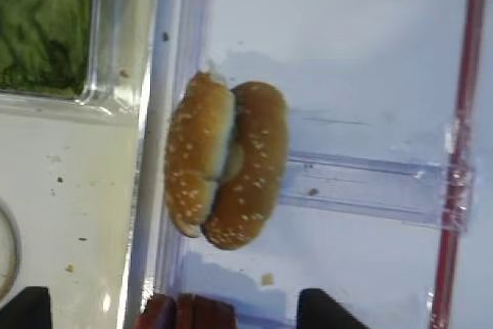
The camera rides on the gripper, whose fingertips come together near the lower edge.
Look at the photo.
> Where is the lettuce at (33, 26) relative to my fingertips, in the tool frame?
left 0.085 metres, up 0.054 metres and forward 0.223 metres
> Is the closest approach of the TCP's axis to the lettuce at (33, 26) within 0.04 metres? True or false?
false
